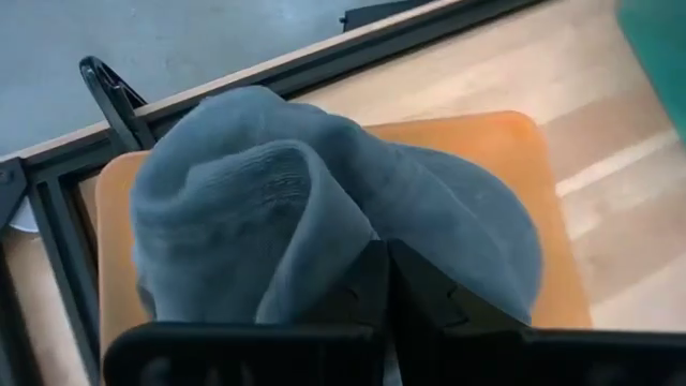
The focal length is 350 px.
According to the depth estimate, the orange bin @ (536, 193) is 22.5 cm from the camera.
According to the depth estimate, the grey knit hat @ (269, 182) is 10.0 cm from the camera.
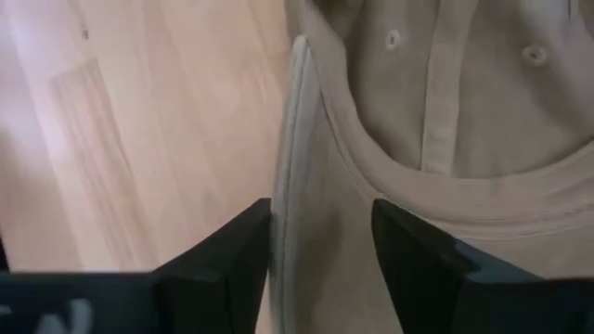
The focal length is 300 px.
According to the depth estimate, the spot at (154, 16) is 17.2 cm from the camera.
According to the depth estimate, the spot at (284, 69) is 16.0 cm from the camera.
